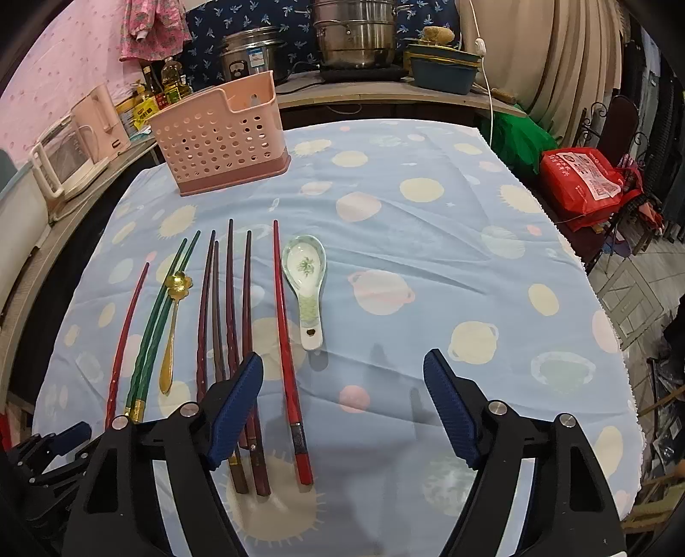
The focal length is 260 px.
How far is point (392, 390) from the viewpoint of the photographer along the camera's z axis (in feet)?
0.526

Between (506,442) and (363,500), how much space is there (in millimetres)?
110

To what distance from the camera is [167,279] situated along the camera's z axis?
221mm

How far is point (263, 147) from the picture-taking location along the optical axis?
0.306 meters

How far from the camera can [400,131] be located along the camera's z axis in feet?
1.335

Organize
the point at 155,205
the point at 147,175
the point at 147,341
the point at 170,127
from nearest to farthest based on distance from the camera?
the point at 147,341 < the point at 170,127 < the point at 155,205 < the point at 147,175

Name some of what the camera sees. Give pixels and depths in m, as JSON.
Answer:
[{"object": "pink perforated basket", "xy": [223, 137], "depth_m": 0.281}]

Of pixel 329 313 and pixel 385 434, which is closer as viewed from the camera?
pixel 385 434

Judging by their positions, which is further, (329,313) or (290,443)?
(329,313)

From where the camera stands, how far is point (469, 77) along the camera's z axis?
0.508m

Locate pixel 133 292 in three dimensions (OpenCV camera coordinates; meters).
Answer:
(-0.243, 0.005, 0.234)

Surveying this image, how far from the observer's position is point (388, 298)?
202mm

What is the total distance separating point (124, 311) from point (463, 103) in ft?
2.711

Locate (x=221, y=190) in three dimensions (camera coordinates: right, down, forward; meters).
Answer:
(-0.175, -0.139, 0.332)

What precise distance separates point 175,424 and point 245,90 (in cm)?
39.5

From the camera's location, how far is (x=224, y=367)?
0.179 metres

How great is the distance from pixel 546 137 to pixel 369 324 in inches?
43.27

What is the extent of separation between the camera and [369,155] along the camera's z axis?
0.347m
